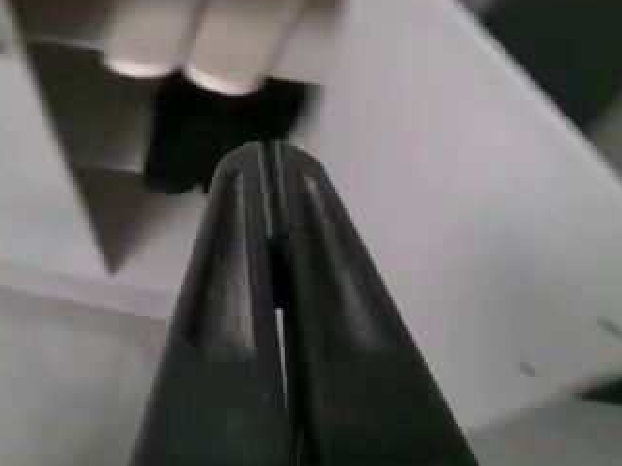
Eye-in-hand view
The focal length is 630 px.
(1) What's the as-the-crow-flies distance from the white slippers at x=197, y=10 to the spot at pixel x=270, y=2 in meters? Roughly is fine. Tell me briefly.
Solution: Between the white slippers at x=197, y=10 and the spot at pixel x=270, y=2, the distance is 0.07 m.
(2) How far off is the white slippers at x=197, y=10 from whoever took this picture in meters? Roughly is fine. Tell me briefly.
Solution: The camera is separated from the white slippers at x=197, y=10 by 0.61 m.
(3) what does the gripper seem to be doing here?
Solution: it's pointed toward a pair of pale objects, maybe to pick them up or after putting them down, but the exact task isn't clear.
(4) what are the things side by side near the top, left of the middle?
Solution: they're two pale, rounded objects that look like a pair of white slippers.
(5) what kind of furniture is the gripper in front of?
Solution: a white shelf or cabinet
